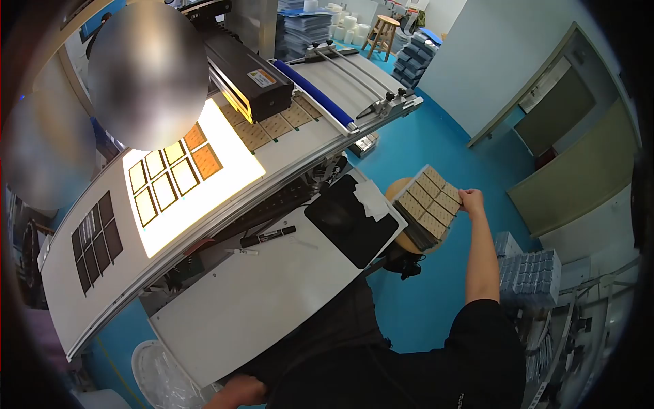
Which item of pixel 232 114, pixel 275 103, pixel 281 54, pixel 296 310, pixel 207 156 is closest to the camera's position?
pixel 275 103

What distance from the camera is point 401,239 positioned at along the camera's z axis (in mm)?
638

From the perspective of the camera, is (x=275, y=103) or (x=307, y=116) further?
(x=307, y=116)

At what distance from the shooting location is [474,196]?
566mm

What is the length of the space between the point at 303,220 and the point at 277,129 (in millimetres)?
232

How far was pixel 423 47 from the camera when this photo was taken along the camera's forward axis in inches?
68.57

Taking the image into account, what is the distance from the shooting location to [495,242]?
152.0cm

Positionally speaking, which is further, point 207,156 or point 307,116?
point 307,116

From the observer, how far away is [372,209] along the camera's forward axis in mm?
577

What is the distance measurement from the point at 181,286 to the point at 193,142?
37.0 centimetres

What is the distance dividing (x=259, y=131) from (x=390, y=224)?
0.422 m

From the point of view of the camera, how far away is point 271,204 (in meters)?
0.512

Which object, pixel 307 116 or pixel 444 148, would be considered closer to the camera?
pixel 307 116

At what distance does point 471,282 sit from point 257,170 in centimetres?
54.4

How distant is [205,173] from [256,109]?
167mm

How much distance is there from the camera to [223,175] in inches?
14.42

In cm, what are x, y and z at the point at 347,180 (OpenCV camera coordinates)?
(4.6, -6.4, 60.4)

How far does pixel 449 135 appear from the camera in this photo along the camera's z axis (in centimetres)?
196.7

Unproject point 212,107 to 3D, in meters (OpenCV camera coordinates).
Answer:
(-0.303, -0.241, 0.428)

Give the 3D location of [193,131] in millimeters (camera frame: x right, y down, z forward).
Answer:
(-321, -165, 387)

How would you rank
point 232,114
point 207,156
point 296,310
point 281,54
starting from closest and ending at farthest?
1. point 207,156
2. point 232,114
3. point 296,310
4. point 281,54

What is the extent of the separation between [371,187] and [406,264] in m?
0.493

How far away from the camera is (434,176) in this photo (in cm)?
68.1
